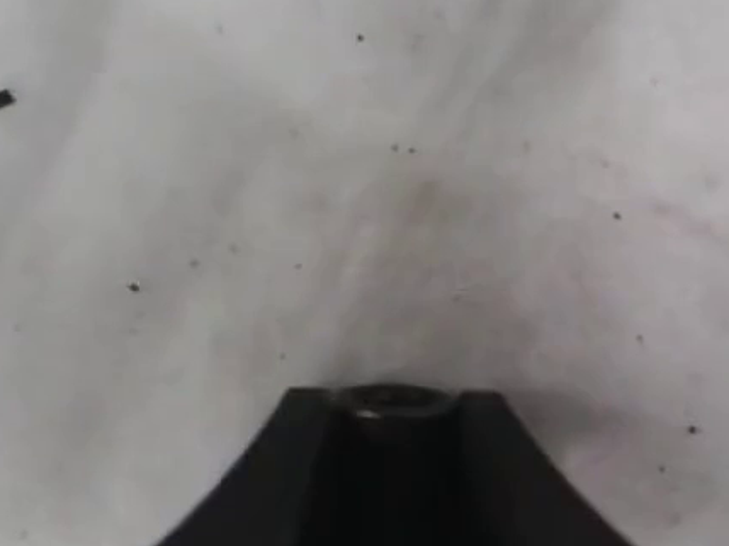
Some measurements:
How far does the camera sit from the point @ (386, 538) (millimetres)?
The depth of the point @ (386, 538) is 100 millimeters.
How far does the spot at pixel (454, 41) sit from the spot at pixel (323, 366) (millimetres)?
The real-world distance between the spot at pixel (323, 366) and the spot at pixel (454, 41) is approximately 52 millimeters.
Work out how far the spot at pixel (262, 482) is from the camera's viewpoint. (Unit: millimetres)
The range from the camera to the spot at pixel (262, 482) is 91 millimeters.
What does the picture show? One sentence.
A dark, tapered object, probably part of the gripper, points up from the bottom edge over a pale, smudged surface scattered with small dark specks.
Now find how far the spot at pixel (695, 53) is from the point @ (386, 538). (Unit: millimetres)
As the crow flies, the point @ (386, 538) to the spot at pixel (695, 53) is 80 millimeters.
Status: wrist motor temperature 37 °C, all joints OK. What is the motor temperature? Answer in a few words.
37 °C
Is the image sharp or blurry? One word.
Blurry
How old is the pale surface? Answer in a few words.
Can't tell from the photo.
